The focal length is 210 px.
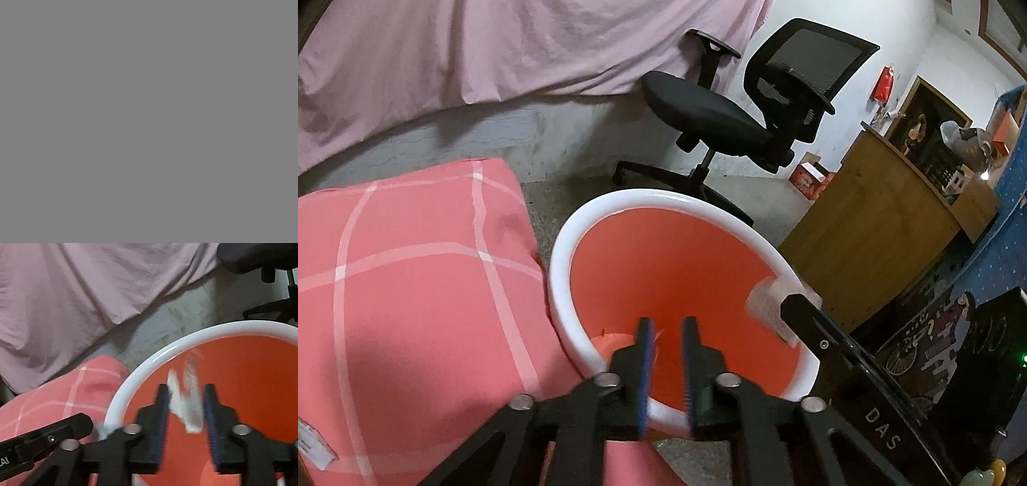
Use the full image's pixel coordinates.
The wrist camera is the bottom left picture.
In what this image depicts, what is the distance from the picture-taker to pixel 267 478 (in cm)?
4.5

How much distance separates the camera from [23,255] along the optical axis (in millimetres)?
784

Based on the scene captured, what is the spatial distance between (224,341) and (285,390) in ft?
0.398

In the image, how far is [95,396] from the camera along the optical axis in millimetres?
293

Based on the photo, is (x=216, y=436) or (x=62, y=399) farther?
(x=62, y=399)

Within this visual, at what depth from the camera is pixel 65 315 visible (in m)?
0.954

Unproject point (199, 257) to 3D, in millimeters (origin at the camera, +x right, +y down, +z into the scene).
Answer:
(227, -500, 855)

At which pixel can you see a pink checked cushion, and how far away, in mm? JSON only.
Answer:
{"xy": [78, 391], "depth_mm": 289}

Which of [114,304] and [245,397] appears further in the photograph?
[114,304]

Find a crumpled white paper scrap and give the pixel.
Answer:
[186, 401]

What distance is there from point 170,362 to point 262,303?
97.2 centimetres

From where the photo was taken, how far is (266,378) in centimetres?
27.3

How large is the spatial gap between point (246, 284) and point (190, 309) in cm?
34.4

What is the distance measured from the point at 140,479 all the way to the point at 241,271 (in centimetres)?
61.6

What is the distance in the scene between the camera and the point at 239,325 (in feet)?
0.941

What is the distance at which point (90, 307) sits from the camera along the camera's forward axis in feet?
3.022

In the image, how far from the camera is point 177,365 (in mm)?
326

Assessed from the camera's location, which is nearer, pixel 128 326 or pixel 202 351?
pixel 202 351

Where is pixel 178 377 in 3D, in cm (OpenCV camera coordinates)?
(4.7, 2.0, 32.6)
